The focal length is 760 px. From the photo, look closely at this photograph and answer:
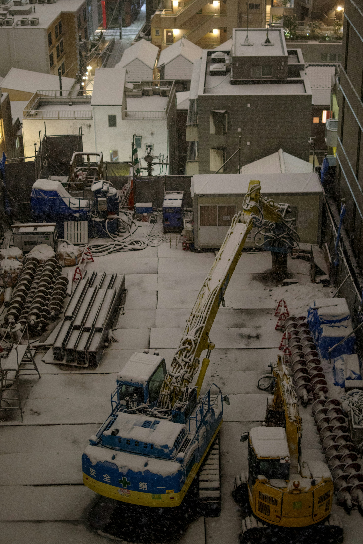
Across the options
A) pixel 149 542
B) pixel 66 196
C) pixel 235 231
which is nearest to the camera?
pixel 149 542

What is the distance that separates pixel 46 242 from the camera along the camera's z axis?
3297 cm

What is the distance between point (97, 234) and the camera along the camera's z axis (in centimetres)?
3529

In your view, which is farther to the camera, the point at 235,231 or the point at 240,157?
the point at 240,157

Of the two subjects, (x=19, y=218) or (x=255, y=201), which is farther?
(x=19, y=218)

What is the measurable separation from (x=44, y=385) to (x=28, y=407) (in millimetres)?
1266

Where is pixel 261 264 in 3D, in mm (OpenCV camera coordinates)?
(3373, -338, 32125)

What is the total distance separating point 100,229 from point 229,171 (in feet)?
25.5

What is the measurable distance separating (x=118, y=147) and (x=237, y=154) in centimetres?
999

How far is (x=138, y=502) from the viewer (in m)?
18.7

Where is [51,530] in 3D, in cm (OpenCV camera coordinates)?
(-331, 658, 1937)

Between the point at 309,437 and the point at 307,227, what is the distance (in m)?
12.8

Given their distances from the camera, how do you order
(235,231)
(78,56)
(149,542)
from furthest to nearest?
(78,56), (235,231), (149,542)

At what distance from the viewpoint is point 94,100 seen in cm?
4419

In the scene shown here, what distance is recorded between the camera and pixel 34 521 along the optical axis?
19.6 m

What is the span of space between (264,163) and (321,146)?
11120 millimetres

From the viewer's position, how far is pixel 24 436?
2271 cm

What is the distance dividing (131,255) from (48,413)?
11282 mm

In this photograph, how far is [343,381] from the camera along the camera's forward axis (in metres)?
24.1

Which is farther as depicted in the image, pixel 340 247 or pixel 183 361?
pixel 340 247

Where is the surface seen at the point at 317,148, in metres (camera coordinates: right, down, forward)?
(8.42, -7.65, 46.99)

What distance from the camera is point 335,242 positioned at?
97.0 feet

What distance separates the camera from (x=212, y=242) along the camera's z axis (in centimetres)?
3333
